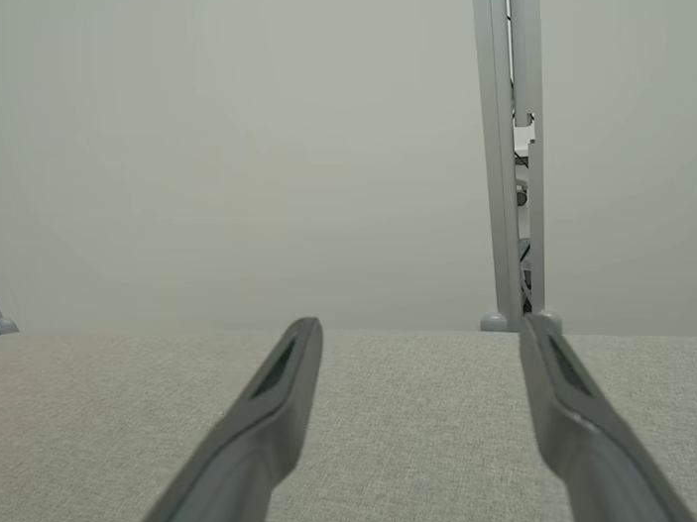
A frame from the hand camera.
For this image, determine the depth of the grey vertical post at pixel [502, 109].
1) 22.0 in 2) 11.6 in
1) 22.0 in
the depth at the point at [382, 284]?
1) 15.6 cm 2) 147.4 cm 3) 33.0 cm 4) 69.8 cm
4) 69.8 cm
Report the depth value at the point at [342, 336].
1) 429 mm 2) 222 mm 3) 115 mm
1) 429 mm
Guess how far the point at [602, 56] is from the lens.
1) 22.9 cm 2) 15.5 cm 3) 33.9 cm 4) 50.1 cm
4) 50.1 cm
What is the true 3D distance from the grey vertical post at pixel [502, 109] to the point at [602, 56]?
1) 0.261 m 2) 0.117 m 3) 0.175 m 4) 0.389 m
2) 0.117 m
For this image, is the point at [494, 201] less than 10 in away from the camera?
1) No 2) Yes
1) No
